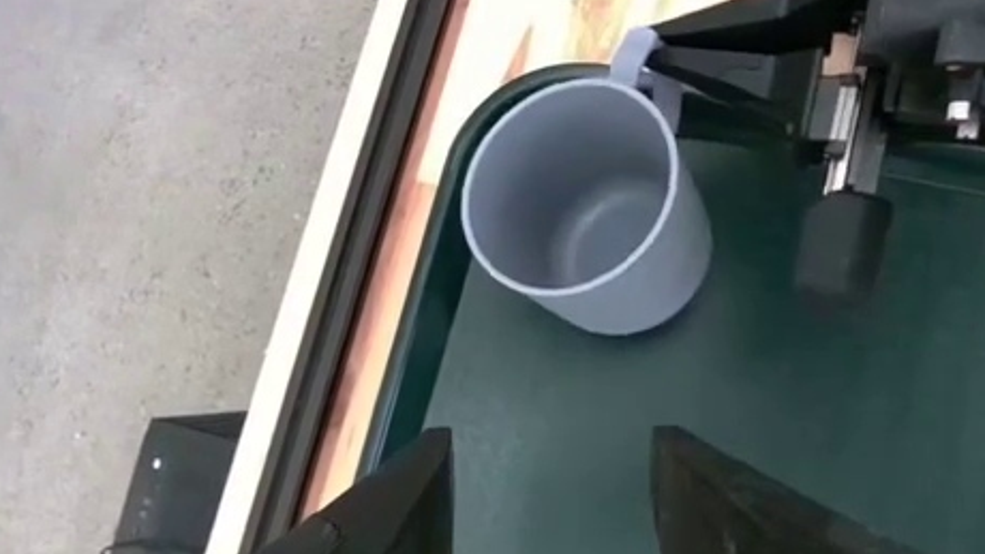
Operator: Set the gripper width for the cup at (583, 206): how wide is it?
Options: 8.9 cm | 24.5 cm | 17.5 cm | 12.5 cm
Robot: 8.9 cm
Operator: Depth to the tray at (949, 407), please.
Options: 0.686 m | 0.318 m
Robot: 0.318 m
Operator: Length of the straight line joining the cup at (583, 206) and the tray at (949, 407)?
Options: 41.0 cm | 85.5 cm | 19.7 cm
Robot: 19.7 cm
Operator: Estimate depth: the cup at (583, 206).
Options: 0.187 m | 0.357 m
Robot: 0.357 m
